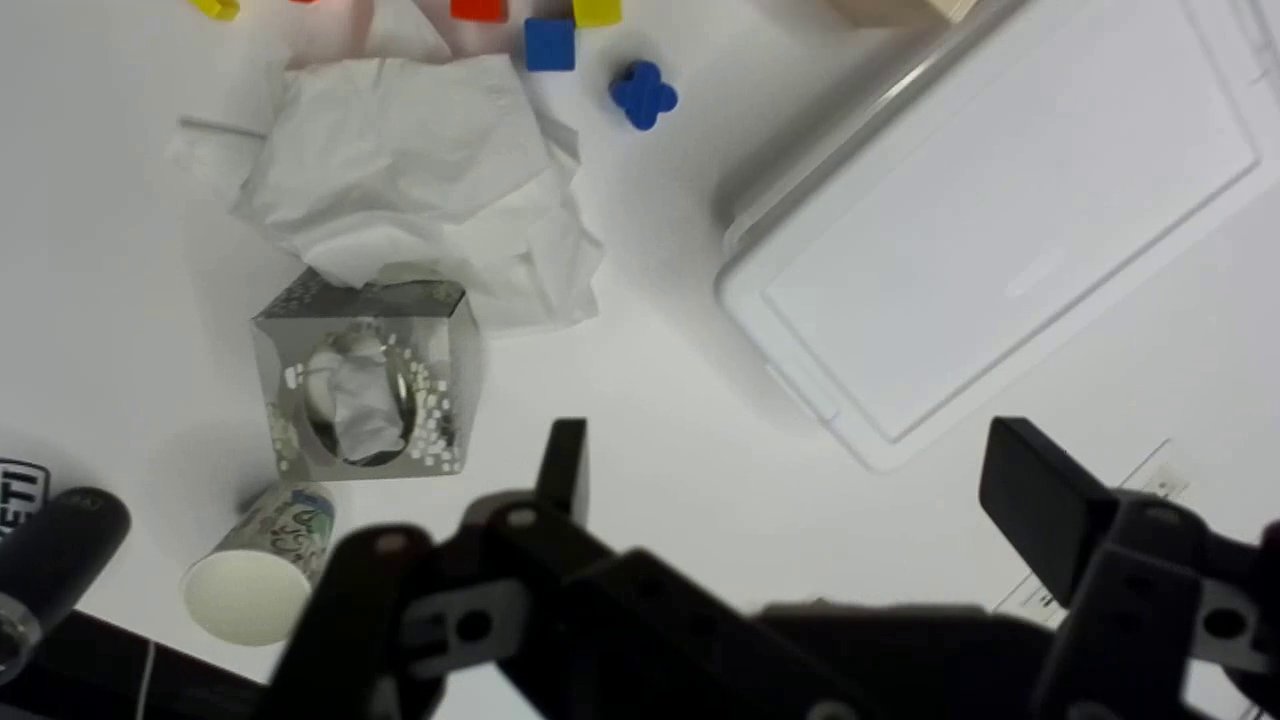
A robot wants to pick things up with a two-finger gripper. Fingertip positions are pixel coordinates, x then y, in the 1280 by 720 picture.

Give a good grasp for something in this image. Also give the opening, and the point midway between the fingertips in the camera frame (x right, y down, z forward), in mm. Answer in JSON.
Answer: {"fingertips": [[608, 119], [672, 65]], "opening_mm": 57, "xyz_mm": [-4, -187, 509]}

